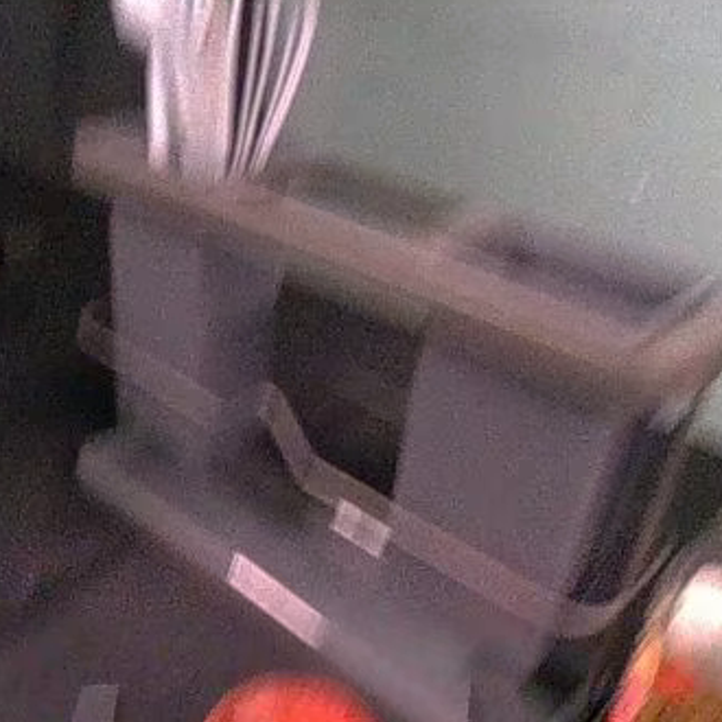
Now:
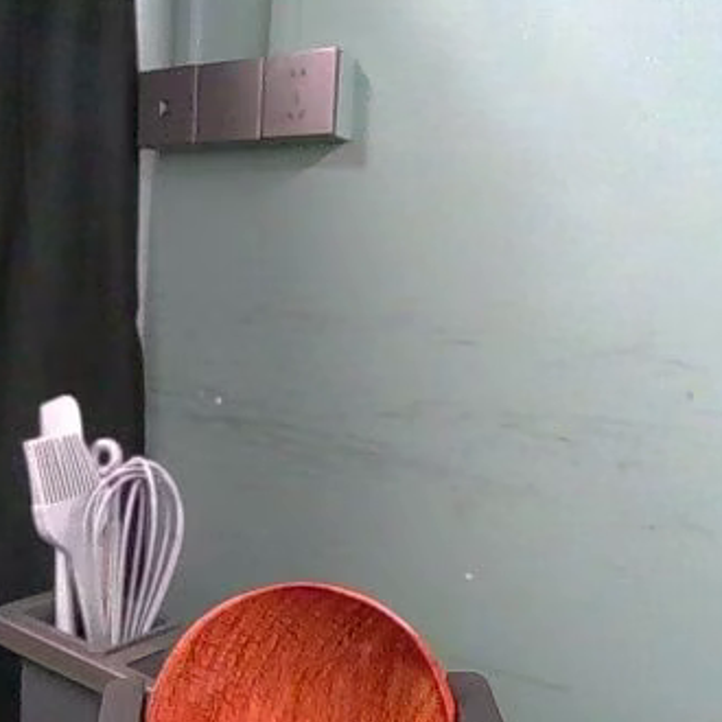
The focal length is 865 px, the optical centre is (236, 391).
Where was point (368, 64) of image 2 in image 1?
out of view
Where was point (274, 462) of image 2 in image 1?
[411, 50]
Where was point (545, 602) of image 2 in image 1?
out of view
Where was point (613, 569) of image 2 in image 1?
out of view
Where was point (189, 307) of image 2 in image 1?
out of view
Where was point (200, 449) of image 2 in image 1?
[323, 35]
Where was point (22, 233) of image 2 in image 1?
out of view
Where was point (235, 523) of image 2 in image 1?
[358, 126]
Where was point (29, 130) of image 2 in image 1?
out of view
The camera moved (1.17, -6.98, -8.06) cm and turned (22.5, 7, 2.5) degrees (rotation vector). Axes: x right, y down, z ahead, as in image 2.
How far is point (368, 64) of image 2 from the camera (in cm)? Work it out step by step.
In image 1: out of view, so can't triangulate
Depth by eye ≈ 86.8 cm
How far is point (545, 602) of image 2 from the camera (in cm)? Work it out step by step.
In image 1: out of view, so can't triangulate
Depth by eye ≈ 81.8 cm
